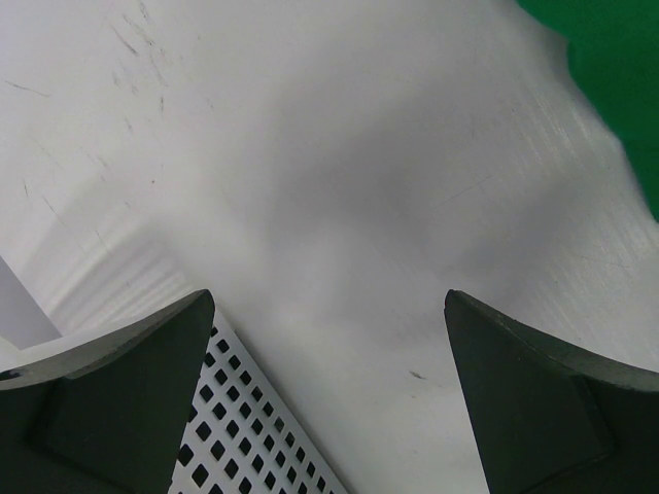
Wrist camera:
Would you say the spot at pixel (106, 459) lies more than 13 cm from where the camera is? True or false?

false

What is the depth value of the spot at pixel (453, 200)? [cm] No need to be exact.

15 cm

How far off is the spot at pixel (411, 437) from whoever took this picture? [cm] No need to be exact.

20 cm

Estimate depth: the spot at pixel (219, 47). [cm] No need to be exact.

17 cm

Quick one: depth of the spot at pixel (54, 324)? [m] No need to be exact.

0.34 m

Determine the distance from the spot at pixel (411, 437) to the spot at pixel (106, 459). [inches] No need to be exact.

6 in

